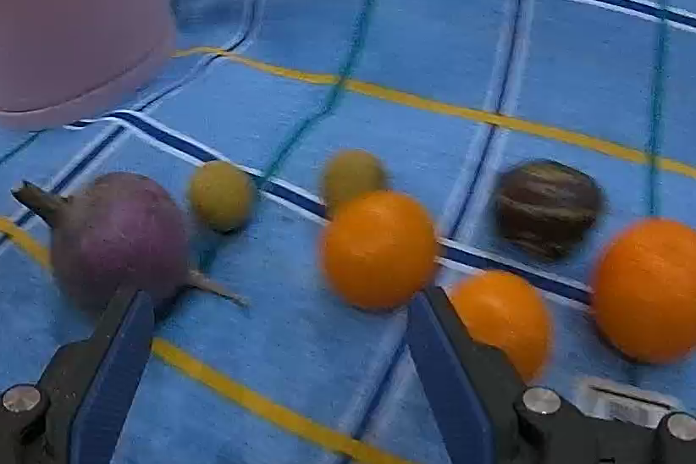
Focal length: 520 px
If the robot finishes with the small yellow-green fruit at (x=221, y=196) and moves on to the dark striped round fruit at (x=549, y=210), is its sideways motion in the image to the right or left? Right.
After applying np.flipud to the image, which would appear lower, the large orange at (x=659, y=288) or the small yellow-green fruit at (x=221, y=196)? The small yellow-green fruit.
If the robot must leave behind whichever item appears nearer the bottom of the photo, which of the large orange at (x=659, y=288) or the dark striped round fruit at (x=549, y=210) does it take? The dark striped round fruit.
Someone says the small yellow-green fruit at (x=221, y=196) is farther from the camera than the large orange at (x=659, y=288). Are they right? Yes.
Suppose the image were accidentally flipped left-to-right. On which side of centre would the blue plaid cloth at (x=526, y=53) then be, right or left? Left.
